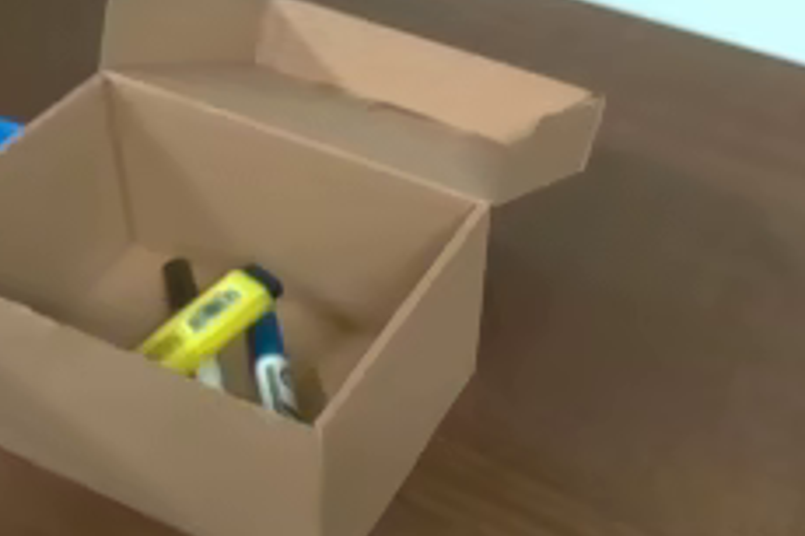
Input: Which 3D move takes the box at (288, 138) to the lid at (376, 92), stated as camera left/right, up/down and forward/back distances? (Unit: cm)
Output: 2.7 cm to the right / 3.6 cm up / 11.9 cm forward
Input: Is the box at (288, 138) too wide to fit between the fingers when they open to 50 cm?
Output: no
